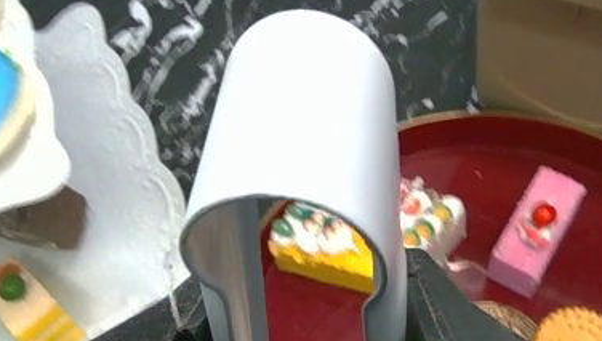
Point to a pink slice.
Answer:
(533, 223)

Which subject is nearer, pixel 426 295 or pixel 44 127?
pixel 426 295

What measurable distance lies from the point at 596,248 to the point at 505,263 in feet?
0.227

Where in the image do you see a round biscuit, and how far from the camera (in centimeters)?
(578, 340), 36.2 centimeters

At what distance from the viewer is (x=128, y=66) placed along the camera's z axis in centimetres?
52.1

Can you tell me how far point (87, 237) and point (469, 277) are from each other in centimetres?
24.1

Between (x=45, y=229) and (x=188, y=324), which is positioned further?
(x=45, y=229)

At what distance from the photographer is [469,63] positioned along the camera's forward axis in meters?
0.478

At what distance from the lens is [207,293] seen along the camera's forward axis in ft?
0.328

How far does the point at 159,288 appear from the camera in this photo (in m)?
0.422

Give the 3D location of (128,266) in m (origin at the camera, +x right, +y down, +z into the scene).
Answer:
(-0.105, 0.060, 0.437)

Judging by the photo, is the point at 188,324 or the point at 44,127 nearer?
the point at 188,324

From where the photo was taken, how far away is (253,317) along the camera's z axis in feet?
0.364

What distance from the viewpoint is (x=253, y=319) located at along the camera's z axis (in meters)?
0.111

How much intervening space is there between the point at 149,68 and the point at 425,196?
23.6cm

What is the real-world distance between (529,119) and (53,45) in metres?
0.350

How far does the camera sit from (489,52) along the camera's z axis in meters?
0.395

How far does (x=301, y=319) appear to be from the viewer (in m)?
0.404

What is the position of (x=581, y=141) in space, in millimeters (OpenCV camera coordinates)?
(171, -17, 409)

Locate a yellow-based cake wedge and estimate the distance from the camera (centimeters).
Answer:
(322, 242), 38.4 centimeters
